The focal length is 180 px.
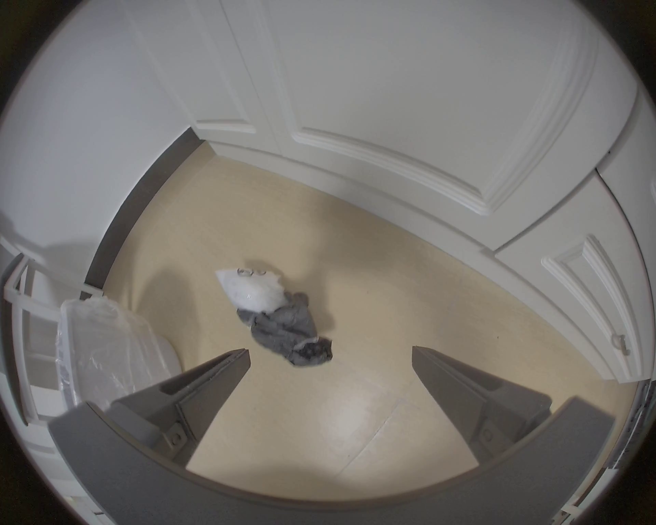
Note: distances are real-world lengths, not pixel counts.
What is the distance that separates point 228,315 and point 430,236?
409 millimetres

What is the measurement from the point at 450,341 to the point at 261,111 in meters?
0.495

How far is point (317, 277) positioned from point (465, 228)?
0.813 feet

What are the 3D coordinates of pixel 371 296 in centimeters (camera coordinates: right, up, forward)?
(7.2, -5.6, 29.3)

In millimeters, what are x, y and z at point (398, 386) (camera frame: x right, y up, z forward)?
(111, -195, 236)

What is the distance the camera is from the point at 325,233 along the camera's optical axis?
34.5 cm

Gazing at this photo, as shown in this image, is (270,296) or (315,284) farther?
(315,284)

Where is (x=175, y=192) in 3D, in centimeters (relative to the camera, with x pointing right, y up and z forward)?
(-55.4, 25.7, 48.4)

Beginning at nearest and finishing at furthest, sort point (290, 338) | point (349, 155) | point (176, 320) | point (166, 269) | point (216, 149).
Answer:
point (290, 338) → point (349, 155) → point (176, 320) → point (166, 269) → point (216, 149)

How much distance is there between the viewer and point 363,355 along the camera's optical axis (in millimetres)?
261

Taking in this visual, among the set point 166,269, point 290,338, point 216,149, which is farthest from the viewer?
point 216,149

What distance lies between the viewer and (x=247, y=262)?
13.55 inches

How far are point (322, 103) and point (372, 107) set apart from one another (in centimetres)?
6.5

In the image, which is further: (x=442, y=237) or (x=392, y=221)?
(x=392, y=221)

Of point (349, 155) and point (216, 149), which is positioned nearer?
point (349, 155)

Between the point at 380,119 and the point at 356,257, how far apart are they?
221 millimetres

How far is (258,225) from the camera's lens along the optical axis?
1.224 ft

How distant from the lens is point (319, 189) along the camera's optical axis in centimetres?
37.2

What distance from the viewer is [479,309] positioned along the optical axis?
0.843ft

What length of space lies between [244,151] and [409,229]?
1.467 feet

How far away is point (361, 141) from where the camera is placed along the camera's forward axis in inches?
7.64

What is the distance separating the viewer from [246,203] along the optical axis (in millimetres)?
402

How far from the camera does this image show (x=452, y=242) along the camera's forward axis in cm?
26.1
